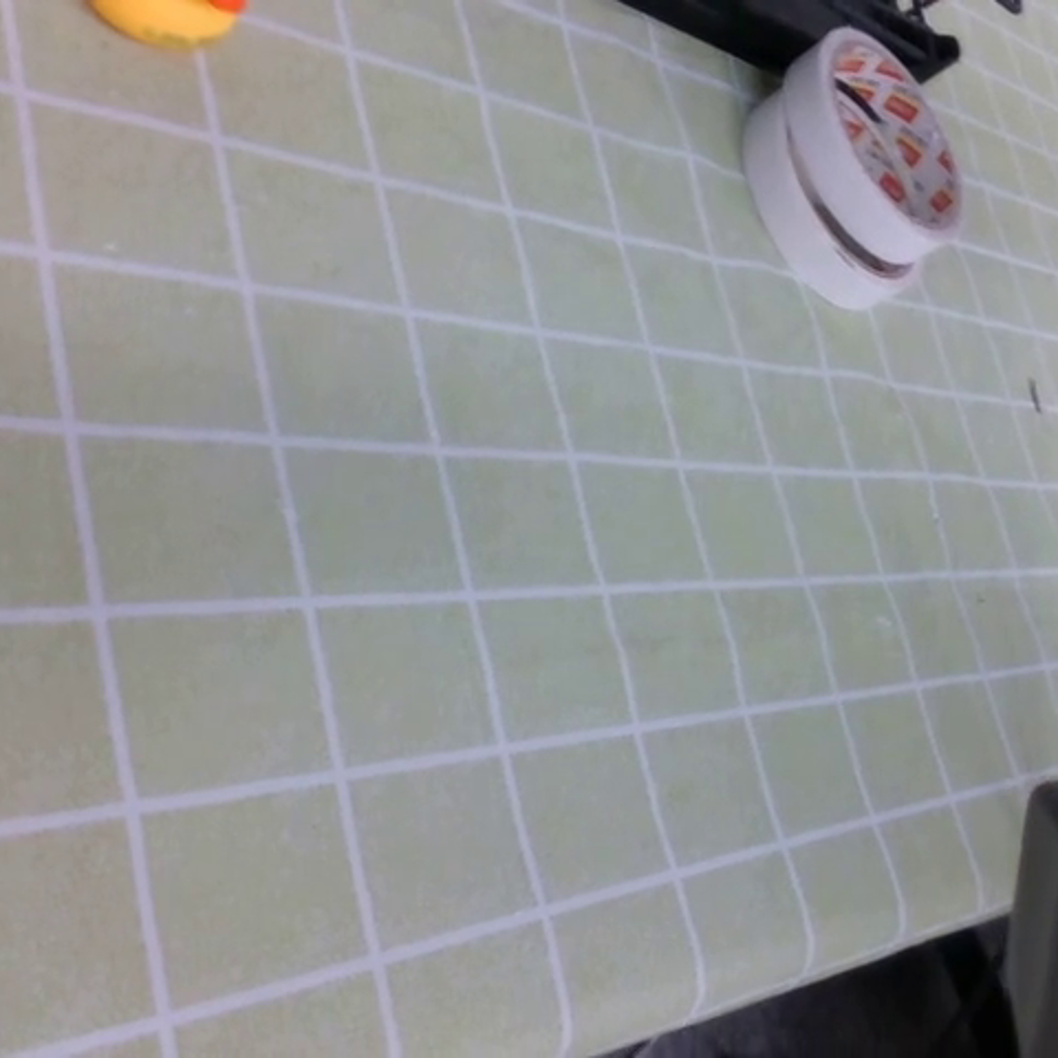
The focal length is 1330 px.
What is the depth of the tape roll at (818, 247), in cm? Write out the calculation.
Real size ≈ 8.2 cm
Edges: (745, 133), (881, 299)
Size in pixels = sqrt((881 - 745)^2 + (299 - 133)^2) = 215 px
Depth = focal length * real size / size in pixels = 1330 * 8.2 / 215 = 50.7 cm
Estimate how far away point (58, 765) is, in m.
0.251
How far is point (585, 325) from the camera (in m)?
0.406
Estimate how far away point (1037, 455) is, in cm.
59.6
